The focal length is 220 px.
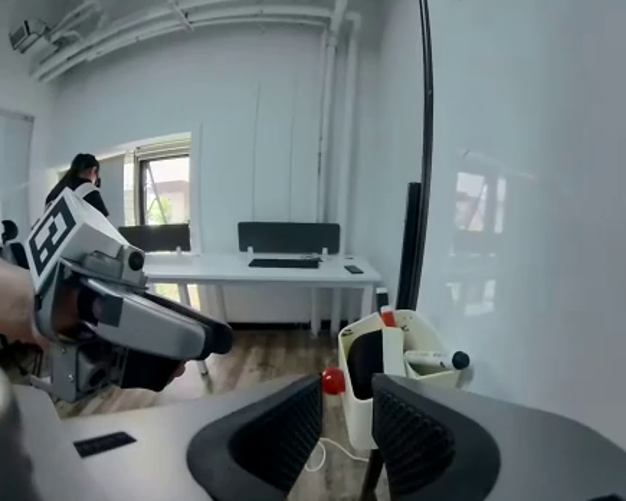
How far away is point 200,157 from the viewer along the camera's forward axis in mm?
1744

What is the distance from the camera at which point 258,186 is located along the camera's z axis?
1790 millimetres

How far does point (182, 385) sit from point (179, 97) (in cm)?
234.0

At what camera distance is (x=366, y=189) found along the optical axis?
1.769 metres

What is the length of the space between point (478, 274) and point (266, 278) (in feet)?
3.858

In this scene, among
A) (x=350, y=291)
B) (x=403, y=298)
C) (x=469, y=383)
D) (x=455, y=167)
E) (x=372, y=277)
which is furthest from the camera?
(x=350, y=291)

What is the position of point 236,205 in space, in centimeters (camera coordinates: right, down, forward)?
(-64.3, -38.1, 181.0)

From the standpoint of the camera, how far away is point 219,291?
6.098 ft

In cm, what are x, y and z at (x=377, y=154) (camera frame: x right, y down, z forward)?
(49.6, -77.4, 161.2)

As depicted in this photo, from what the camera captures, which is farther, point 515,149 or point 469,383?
point 469,383

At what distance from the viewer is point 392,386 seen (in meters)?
0.083

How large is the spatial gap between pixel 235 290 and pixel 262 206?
769 mm

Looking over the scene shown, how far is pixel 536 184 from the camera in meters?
0.088

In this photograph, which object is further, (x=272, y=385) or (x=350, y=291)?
(x=350, y=291)

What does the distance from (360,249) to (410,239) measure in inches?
63.32

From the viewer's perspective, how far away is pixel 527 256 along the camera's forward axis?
0.096m

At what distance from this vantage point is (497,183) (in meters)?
0.122

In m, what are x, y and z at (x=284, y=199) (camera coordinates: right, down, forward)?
(-0.244, -0.425, 1.811)

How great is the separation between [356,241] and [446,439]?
1.833m

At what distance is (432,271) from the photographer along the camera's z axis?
0.221 meters

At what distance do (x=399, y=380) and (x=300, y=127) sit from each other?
196.9 cm

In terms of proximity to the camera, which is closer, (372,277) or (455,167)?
(455,167)

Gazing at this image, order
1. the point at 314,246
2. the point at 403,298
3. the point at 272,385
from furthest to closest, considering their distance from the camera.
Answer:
the point at 314,246, the point at 403,298, the point at 272,385
